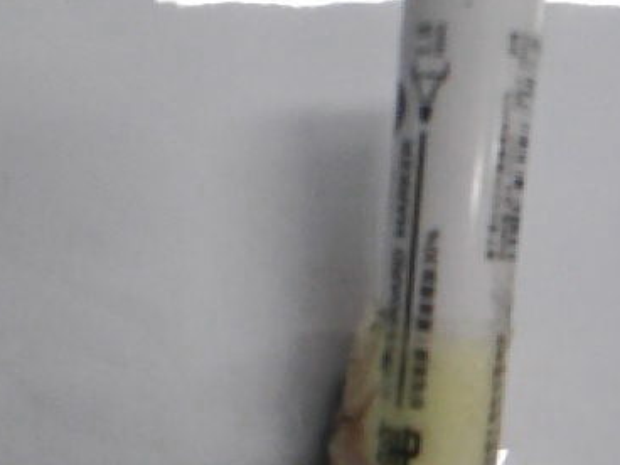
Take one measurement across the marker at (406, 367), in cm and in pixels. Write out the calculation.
Real size ≈ 2.0 cm
Opposite edges: (349, 362), (505, 378)
Size in pixels = sqrt((505 - 349)^2 + (378 - 362)^2) = 157 px
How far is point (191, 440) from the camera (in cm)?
11.1
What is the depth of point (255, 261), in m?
0.112
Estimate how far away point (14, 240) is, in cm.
10.5
